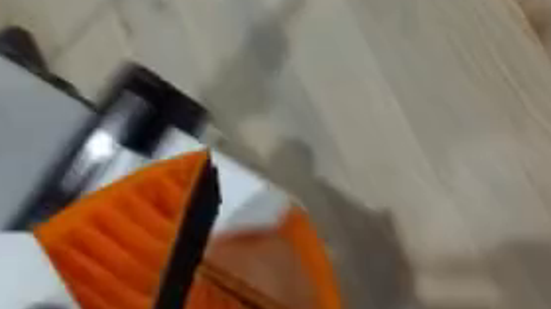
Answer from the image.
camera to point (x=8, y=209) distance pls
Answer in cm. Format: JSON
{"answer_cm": 26.0}
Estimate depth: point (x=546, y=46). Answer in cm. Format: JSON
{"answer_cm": 41.0}
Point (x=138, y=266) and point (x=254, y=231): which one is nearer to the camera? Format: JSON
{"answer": "point (x=138, y=266)"}
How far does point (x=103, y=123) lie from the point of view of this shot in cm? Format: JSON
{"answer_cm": 26.6}
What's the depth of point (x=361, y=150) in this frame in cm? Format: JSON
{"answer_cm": 43.8}
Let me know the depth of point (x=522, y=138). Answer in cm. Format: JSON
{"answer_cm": 40.9}
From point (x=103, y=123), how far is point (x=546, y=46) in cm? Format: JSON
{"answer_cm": 26.9}
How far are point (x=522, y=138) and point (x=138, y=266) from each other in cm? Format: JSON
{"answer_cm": 31.6}
